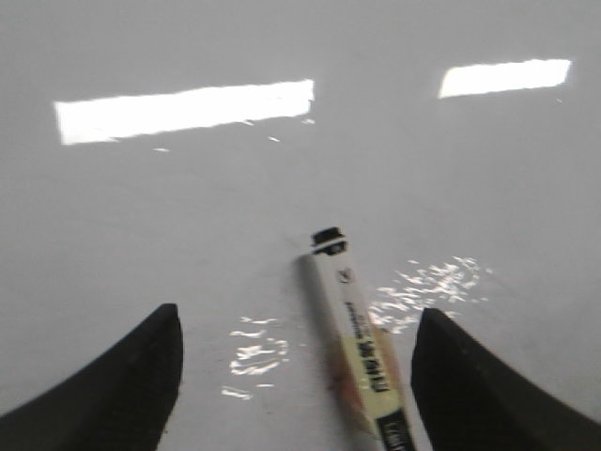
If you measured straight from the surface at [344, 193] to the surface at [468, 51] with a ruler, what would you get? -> 15 cm
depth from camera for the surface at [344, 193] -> 23 cm
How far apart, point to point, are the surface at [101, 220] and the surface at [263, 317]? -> 8 cm
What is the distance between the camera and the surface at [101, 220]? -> 18 cm
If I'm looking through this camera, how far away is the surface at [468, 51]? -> 30 cm
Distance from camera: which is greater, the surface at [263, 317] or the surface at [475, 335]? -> the surface at [475, 335]
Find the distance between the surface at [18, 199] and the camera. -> 17 cm
